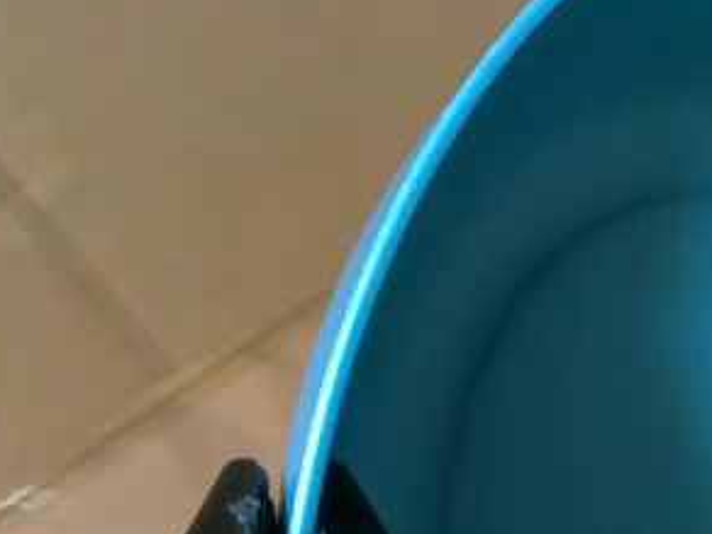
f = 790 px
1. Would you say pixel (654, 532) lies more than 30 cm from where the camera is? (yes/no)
No
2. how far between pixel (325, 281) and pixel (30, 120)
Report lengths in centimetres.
I get 23.1 cm.
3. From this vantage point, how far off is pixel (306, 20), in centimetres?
It's about 42.0 cm away.
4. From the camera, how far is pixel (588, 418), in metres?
It's about 0.147 m away.
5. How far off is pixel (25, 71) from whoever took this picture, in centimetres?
I'd say 35.9 cm.
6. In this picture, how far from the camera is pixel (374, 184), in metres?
Maybe 0.512 m.
